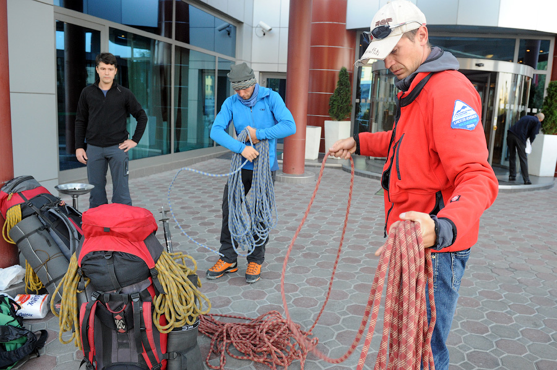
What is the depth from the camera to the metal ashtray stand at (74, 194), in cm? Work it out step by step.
Opposite edges: (54, 187), (77, 204)
Real size across the view ≈ 23.4 cm
Size in pixels = √((77 − 54)² + (204 − 187)²) = 29 px
Focal length ≈ 440 px
Distance = focal length × real size ÷ size in pixels = 440 × 23.4 ÷ 29 = 355.0 cm
